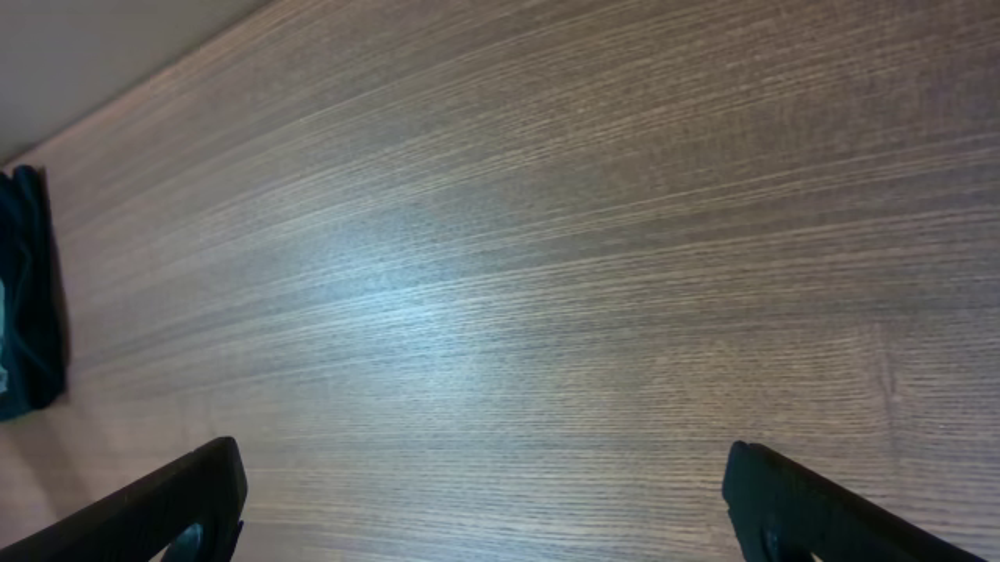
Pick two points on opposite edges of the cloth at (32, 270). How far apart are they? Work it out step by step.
Physical span ≈ 24.4 cm
Opposite edges: (32, 169), (32, 409)
Span in the image = 409 − 169 = 240 px
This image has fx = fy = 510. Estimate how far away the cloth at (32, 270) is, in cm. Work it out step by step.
Depth = focal length × physical span ÷ span in the image = 510 × 24.4 ÷ 240 = 51.9 cm
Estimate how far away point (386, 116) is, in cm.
32.7
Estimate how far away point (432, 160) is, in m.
0.311
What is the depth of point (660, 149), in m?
0.252
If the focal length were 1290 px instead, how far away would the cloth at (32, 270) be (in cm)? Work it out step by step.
Depth = focal length × physical span ÷ span in the image = 1290 × 24.4 ÷ 240 = 131.1 cm
